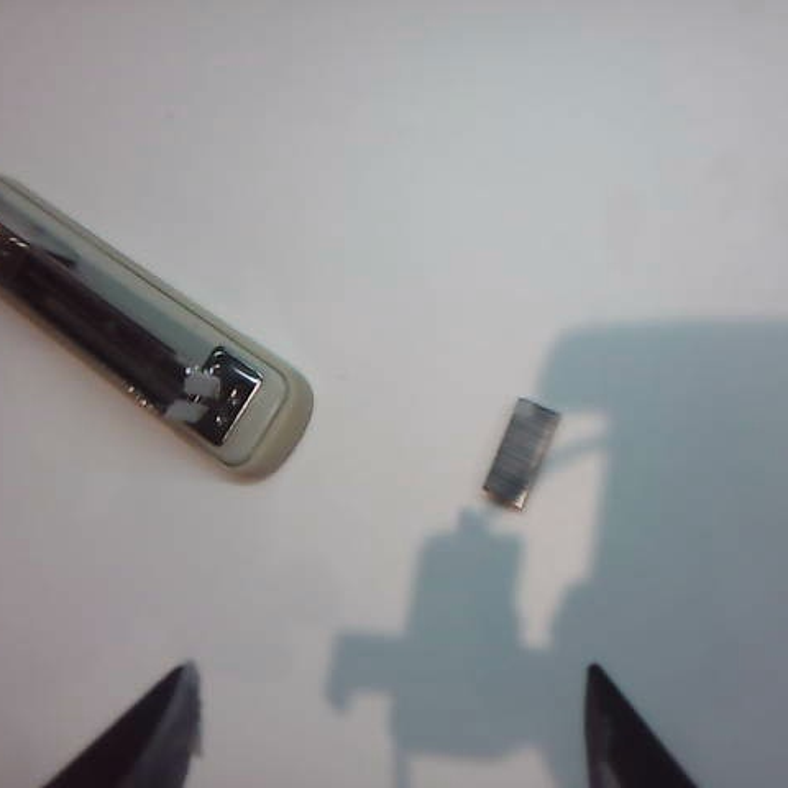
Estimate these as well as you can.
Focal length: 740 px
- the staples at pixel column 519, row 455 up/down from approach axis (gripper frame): Down: 4.7 cm
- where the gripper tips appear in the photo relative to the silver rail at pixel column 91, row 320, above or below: Below
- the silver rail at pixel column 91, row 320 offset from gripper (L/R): Left: 10.6 cm
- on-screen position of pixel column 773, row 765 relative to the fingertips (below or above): Below
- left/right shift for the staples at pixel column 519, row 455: Right: 2.4 cm
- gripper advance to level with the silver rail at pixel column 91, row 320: 14.1 cm
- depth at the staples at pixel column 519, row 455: 21.7 cm
